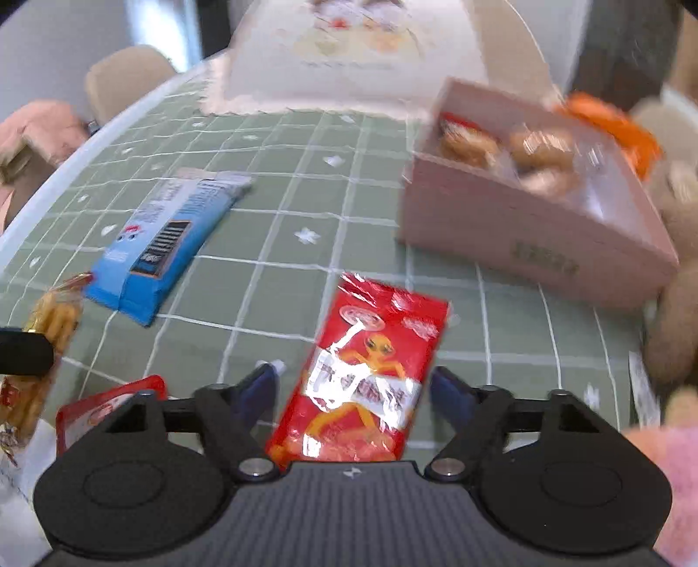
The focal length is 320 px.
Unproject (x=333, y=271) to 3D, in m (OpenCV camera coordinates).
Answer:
(-0.012, -0.015, 0.205)

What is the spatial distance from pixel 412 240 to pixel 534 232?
8.2 cm

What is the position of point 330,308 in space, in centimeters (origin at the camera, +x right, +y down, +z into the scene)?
(-1.2, 0.8, 17.7)

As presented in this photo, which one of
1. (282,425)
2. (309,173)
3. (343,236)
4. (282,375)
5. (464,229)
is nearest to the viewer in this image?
(282,425)

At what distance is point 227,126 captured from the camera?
336 mm

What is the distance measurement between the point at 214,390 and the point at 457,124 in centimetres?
32.9

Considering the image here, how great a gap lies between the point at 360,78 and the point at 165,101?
0.366 m

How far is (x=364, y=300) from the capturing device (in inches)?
7.09

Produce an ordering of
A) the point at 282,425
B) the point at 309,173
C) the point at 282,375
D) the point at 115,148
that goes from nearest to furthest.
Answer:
the point at 282,425
the point at 282,375
the point at 309,173
the point at 115,148

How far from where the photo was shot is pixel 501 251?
0.630 feet

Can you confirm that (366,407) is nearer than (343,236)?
Yes

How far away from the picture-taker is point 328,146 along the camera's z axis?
29.5cm

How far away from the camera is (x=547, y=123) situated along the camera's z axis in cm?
25.9

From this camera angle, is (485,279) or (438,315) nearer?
(438,315)

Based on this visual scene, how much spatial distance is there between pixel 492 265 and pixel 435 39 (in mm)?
317

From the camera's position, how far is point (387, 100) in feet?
1.130

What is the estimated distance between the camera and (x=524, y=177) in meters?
0.235

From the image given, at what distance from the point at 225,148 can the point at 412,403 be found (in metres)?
0.308

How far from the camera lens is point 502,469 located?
0.051 m

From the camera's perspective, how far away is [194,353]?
0.557ft

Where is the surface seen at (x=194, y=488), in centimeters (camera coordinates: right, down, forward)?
(-2.7, 3.3, 4.4)

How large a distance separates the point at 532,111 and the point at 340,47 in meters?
0.248

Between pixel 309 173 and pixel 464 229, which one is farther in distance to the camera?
pixel 309 173
